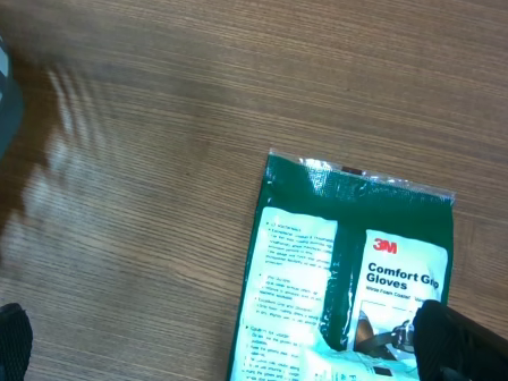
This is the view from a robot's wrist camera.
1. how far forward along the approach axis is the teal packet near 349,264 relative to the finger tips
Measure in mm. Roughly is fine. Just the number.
128
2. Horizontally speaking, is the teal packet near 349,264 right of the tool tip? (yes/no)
Yes
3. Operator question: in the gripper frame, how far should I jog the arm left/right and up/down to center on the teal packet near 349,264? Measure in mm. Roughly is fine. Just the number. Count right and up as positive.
84, -77
